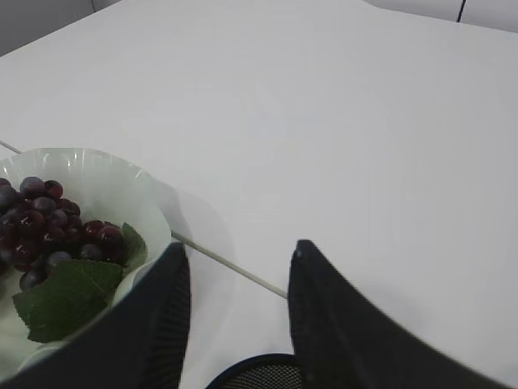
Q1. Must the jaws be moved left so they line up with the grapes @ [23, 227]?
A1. yes

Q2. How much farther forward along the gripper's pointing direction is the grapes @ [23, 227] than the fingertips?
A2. Around 16.6 cm forward.

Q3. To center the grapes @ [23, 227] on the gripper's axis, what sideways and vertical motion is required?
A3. Move 15.1 cm left and 9.6 cm down.

